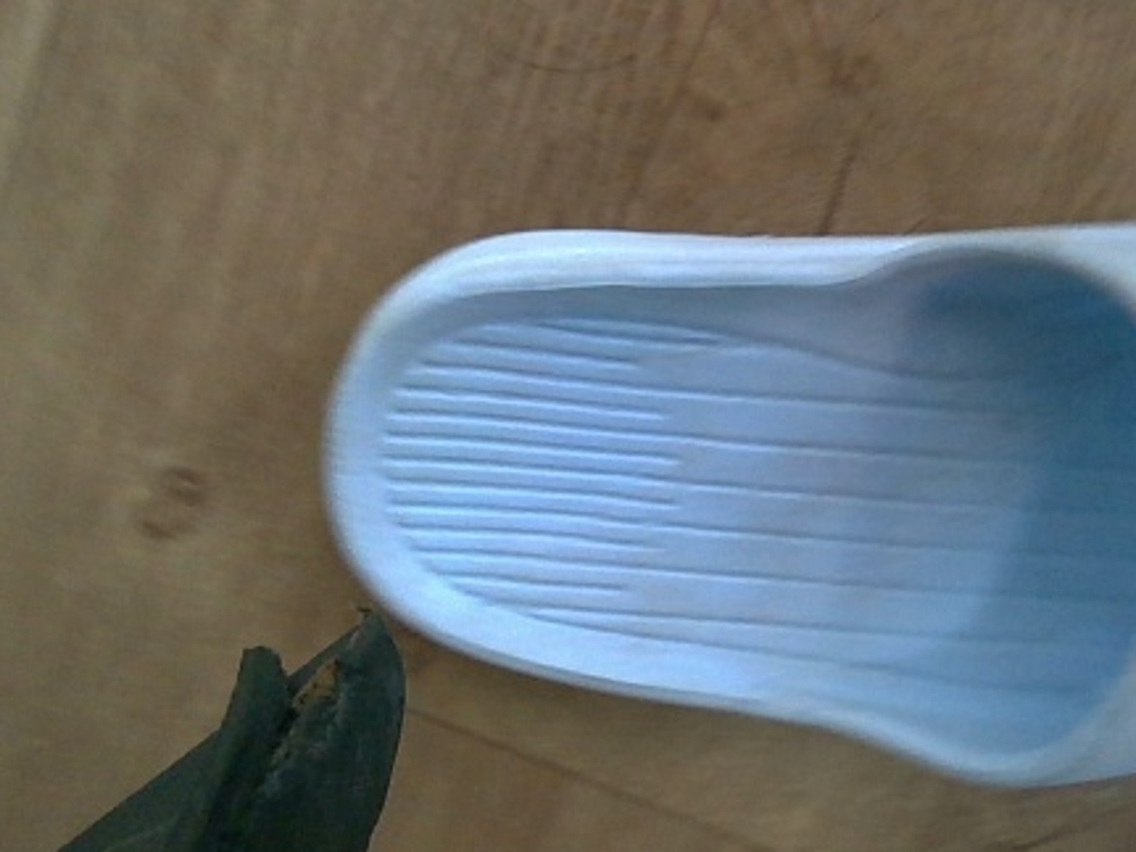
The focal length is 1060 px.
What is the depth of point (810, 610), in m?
0.196
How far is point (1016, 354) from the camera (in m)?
0.184
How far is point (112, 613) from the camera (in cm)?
20.7
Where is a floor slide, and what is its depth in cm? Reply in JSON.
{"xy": [781, 486], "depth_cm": 19.2}
